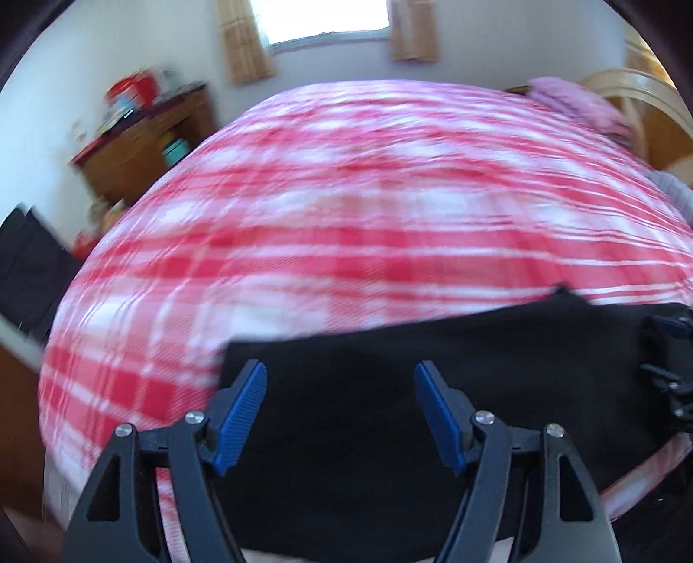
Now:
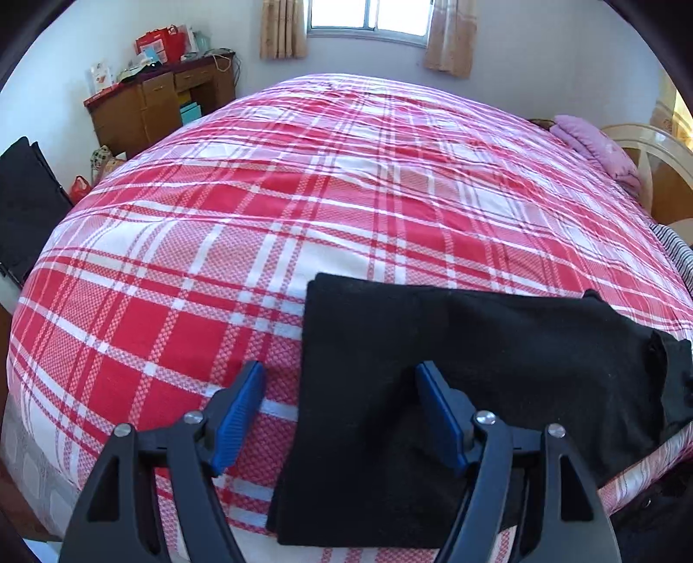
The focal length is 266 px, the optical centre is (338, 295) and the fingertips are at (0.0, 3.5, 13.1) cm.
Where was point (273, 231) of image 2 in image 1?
[212, 294]
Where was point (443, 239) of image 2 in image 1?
[373, 267]
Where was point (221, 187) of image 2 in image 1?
[175, 254]
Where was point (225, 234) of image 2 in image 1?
[175, 304]
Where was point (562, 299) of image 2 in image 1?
[516, 307]
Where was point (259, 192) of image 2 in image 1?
[206, 252]
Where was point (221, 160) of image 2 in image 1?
[176, 225]
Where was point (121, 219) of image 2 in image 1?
[104, 298]
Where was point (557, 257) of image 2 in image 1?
[519, 250]
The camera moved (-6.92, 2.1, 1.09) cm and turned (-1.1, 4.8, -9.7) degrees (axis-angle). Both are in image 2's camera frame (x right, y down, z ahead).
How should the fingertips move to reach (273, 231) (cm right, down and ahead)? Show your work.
Same point in image 1: (212, 294)
Lens distortion: too large to triangulate
Depth by eye ≈ 17.1 cm
Right of the camera ≈ -4.3 cm
Down from the camera ≈ -4.3 cm
Offset = (right, down, depth) − fingertips = (-4.3, -4.3, 17.1) − (0.0, 3.5, 13.1) = (-4.3, -7.8, 4.0) cm
Would closing now pinch that exact spot? no
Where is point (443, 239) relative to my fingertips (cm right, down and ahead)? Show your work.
Same point in image 1: (373, 267)
Lens distortion: too large to triangulate
Depth by eye ≈ 19.5 cm
Right of the camera ≈ 8.3 cm
Down from the camera ≈ -4.4 cm
Offset = (right, down, depth) − fingertips = (8.3, -4.4, 19.5) − (0.0, 3.5, 13.1) = (8.3, -7.9, 6.4) cm
Would closing now pinch that exact spot? no
